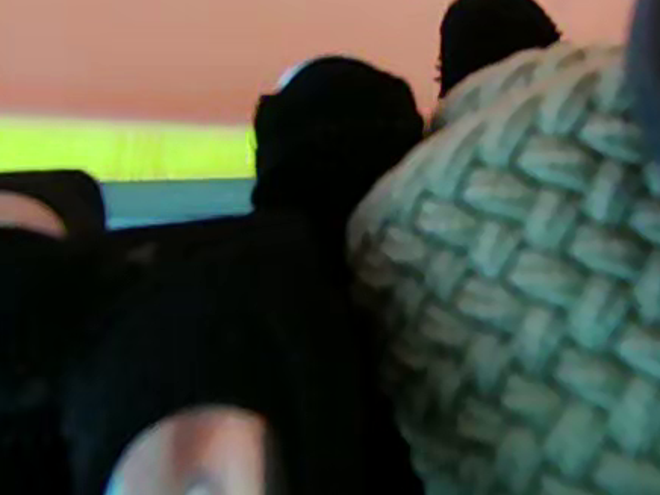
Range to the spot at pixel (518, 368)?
The depth is 77 mm.
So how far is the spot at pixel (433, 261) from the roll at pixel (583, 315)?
That's roughly 16 mm.
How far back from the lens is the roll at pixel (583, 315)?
The depth is 74 mm.
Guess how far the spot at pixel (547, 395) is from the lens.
Depth: 76 mm.
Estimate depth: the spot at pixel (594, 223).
About 73 mm from the camera.
